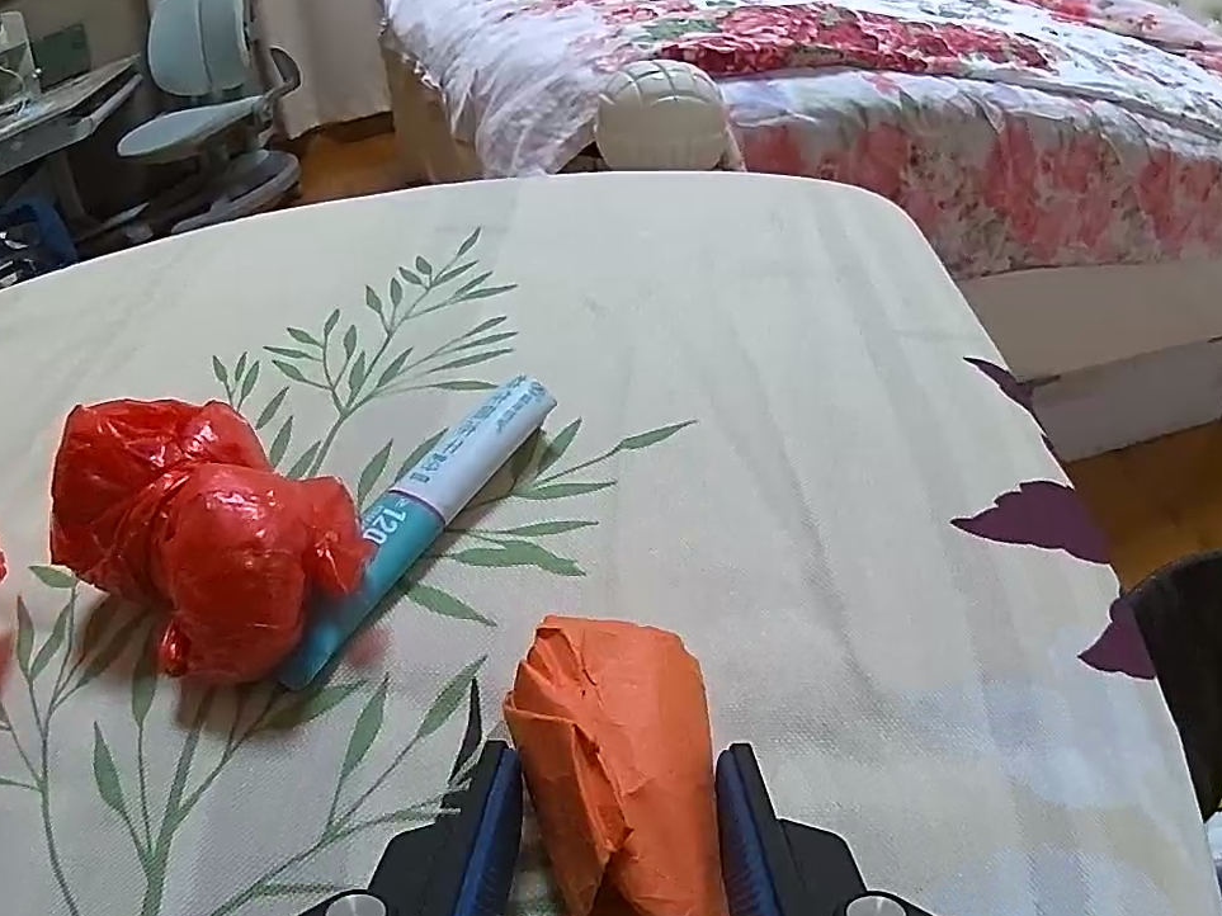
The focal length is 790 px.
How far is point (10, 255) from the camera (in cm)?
136.4
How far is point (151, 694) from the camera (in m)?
0.147
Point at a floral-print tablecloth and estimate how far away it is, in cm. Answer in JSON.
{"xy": [745, 366], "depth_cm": 21.6}
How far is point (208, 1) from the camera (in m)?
1.578
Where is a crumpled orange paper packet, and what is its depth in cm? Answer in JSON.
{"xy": [618, 772], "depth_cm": 10.4}
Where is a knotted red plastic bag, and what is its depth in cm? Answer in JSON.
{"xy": [198, 530], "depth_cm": 13.1}
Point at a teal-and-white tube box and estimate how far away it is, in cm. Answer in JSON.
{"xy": [429, 506], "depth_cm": 16.7}
